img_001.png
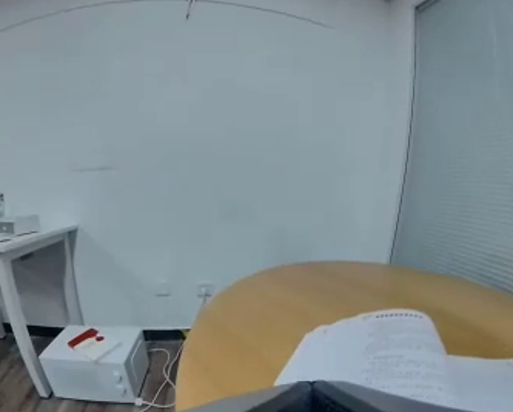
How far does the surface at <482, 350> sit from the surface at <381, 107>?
6 feet

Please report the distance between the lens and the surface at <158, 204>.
5 feet

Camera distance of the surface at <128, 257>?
4 feet

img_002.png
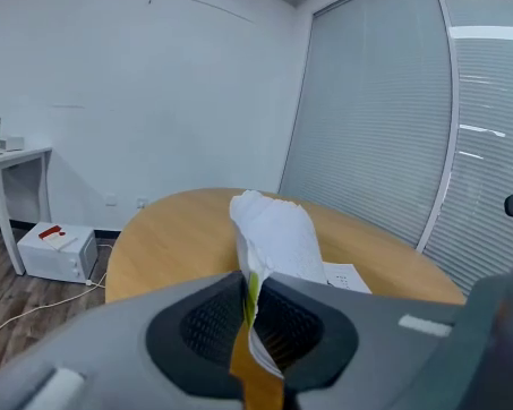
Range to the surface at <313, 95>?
4 feet

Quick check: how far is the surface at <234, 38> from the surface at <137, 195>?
5 feet

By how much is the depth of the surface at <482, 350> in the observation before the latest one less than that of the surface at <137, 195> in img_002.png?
3 feet

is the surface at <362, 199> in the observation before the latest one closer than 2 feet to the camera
No

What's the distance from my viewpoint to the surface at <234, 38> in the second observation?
4 feet

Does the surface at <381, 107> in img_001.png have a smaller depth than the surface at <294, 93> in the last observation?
No

